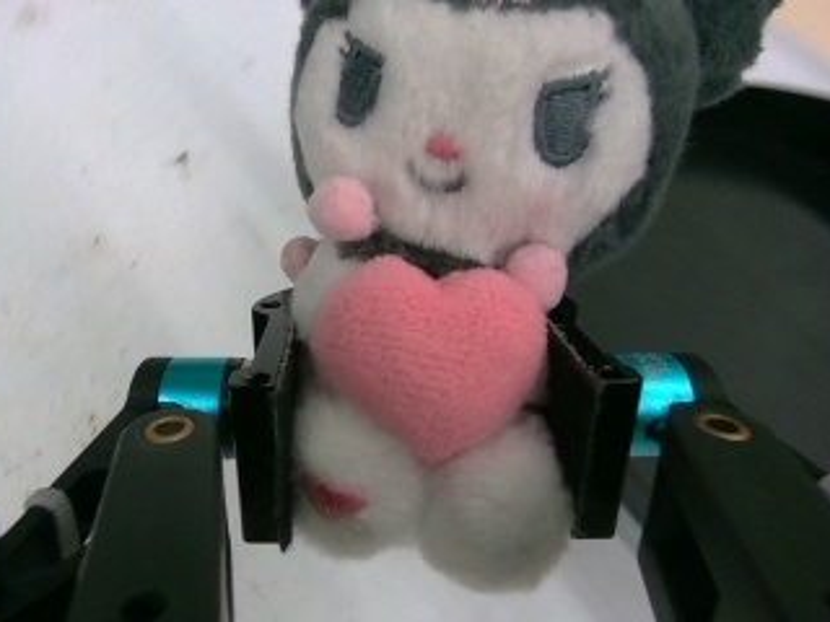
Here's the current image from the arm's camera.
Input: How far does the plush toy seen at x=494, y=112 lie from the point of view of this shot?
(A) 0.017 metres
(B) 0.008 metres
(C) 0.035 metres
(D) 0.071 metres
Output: D
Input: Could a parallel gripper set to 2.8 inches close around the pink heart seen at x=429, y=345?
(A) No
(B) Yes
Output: B
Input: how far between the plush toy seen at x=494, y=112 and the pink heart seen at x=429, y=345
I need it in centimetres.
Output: 3.1 centimetres
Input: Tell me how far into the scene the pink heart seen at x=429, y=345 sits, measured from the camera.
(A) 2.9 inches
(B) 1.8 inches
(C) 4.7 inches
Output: A
